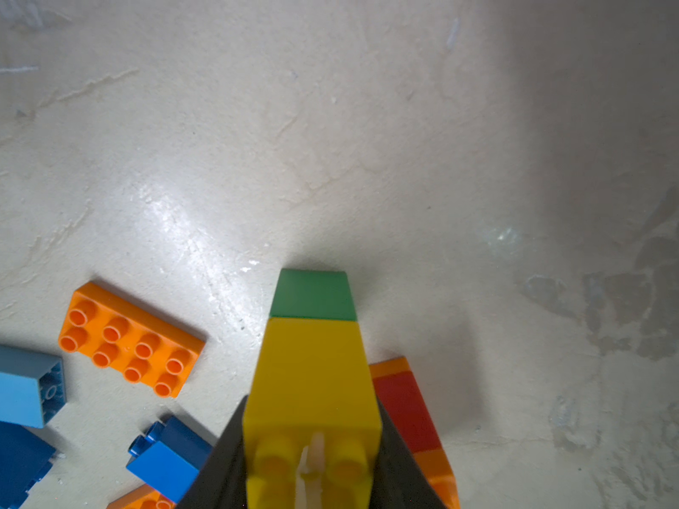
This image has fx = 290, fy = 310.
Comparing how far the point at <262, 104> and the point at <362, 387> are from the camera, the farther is the point at <262, 104>.
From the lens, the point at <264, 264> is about 13.5 centimetres away.
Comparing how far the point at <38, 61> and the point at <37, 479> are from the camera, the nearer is the point at <38, 61>.
